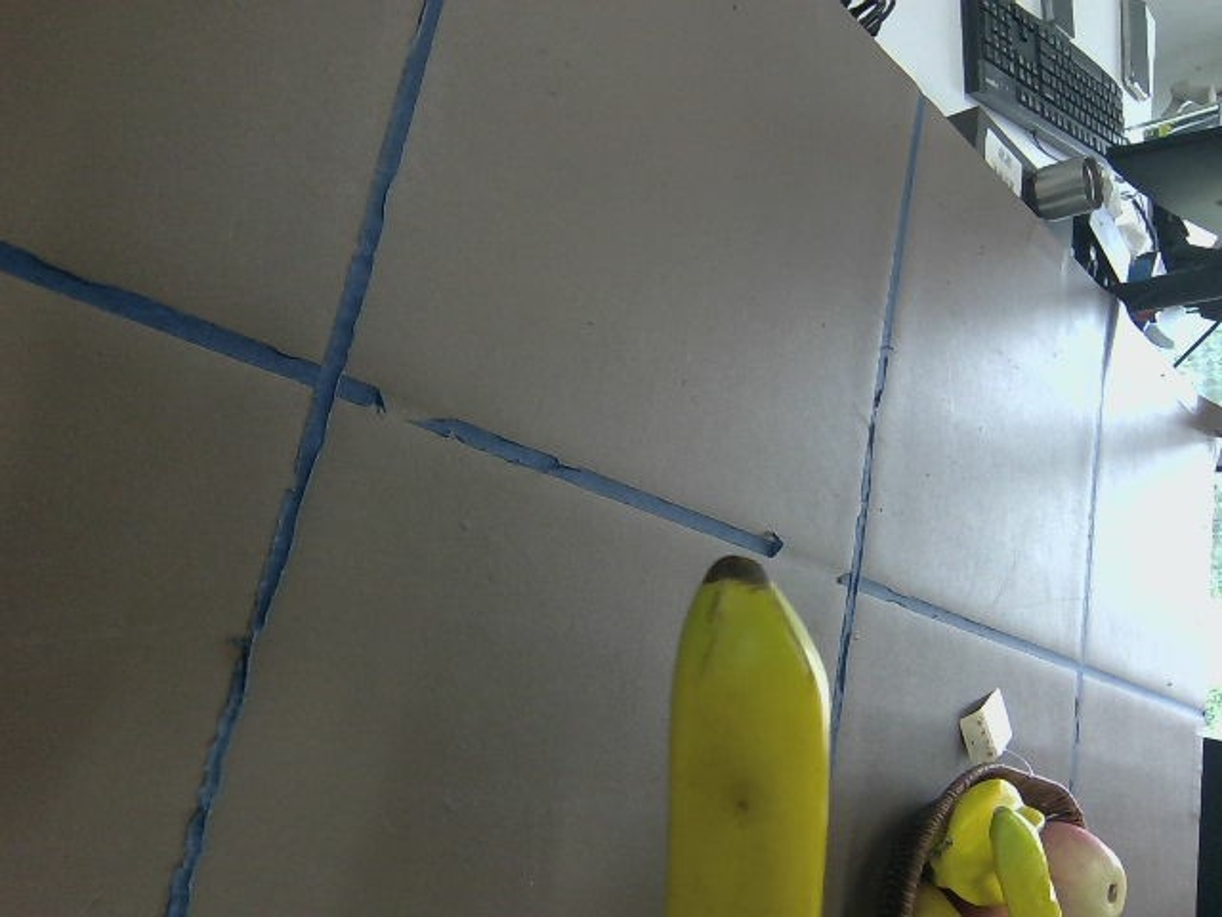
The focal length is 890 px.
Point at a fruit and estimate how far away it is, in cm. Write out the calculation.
Position in the image: (749, 698)
Endpoints: (670, 736), (827, 740)
Size in the image = sqrt((827 - 670)^2 + (740 - 736)^2) = 157 px
Physical size ≈ 3.0 cm
Depth = focal length * physical size / size in the image = 890 * 3.0 / 157 = 17.0 cm
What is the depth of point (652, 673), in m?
0.49
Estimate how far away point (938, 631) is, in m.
0.69
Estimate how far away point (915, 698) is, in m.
0.66
